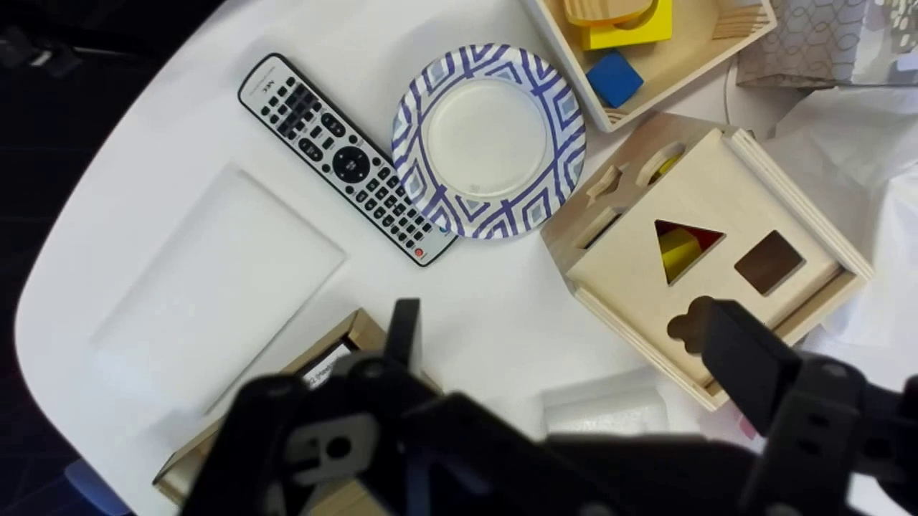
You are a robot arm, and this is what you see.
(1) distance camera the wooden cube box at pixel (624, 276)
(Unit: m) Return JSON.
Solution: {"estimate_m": 0.33}
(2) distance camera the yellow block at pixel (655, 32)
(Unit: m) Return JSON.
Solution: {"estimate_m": 0.39}
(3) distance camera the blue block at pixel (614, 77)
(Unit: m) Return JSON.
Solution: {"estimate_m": 0.40}
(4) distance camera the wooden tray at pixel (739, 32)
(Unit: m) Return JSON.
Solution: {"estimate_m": 0.37}
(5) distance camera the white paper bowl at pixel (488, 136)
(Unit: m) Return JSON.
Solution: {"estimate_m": 0.43}
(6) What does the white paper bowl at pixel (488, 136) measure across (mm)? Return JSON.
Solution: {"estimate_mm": 148}
